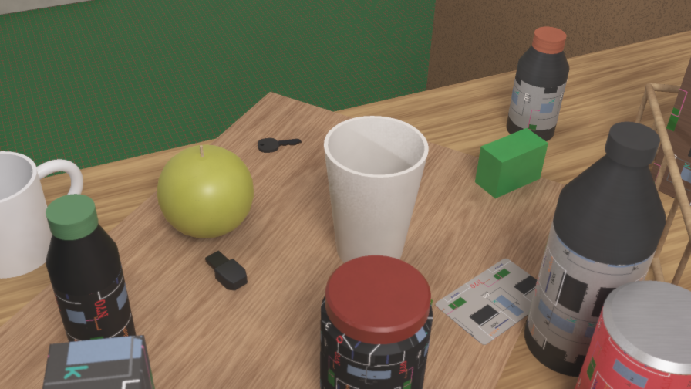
Pick the nearer of the key @ [274, 144] and the spot at [184, 201].
Options: the key @ [274, 144] | the spot at [184, 201]
-> the spot at [184, 201]
distance camera the card @ [490, 301]
Options: 632 mm | 314 mm | 77 mm | 156 mm
-> 632 mm
Are the camera and the bottle @ [86, 272] separated by more than 360 mm?
Options: No | Yes
-> Yes
